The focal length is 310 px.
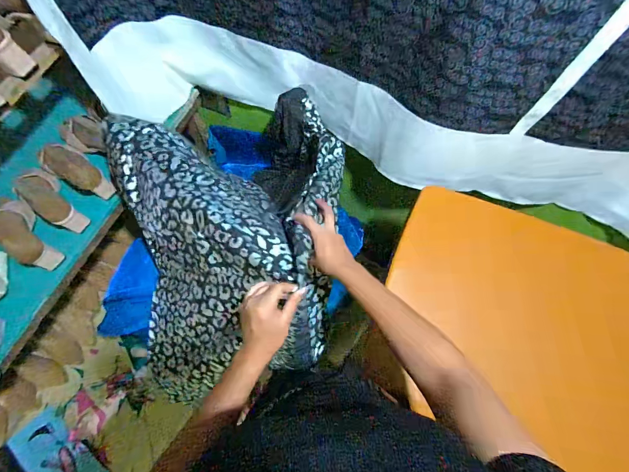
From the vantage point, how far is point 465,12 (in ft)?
1.483

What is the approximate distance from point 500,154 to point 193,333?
2.503ft

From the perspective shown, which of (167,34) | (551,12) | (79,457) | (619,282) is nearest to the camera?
(551,12)

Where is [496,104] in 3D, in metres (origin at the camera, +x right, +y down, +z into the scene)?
(0.320, -0.232, 0.554)

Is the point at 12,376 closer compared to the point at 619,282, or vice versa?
the point at 619,282

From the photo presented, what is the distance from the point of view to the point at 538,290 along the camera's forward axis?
115.9 cm

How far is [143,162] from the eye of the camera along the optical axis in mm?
624

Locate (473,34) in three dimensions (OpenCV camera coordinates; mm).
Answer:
(235, -298, 466)

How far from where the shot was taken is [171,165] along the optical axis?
24.39 inches

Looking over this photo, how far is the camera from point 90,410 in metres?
1.196

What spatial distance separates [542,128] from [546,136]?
2.4 centimetres

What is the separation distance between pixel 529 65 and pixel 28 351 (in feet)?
4.921

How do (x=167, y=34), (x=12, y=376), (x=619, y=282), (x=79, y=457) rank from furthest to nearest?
(x=79, y=457), (x=12, y=376), (x=619, y=282), (x=167, y=34)

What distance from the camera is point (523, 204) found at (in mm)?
890

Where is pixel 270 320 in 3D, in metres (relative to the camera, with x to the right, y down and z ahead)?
(-0.058, 0.111, 0.413)

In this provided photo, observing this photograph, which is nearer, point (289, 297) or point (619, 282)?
point (289, 297)

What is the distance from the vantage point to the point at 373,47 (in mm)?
596

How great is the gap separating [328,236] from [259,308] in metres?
0.179

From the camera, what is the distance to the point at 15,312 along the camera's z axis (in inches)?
27.14

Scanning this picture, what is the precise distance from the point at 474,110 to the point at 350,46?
10.71 inches

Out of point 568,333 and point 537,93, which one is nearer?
point 537,93

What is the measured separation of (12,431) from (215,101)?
1307mm

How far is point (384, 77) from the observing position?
0.635 m
